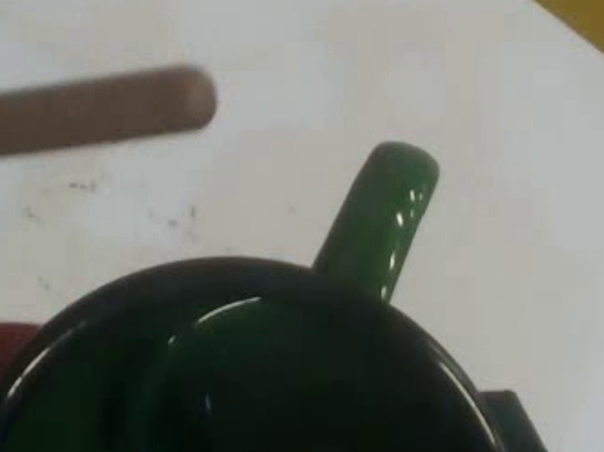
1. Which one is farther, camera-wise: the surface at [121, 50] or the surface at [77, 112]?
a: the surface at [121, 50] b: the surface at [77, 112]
a
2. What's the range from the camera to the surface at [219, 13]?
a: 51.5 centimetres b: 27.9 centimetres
a
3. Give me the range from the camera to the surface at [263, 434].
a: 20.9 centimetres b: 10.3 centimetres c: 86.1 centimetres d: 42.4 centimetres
a
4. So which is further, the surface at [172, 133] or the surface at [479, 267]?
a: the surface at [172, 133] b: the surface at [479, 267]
b
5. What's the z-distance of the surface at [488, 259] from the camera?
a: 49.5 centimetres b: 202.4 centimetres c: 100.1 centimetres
a
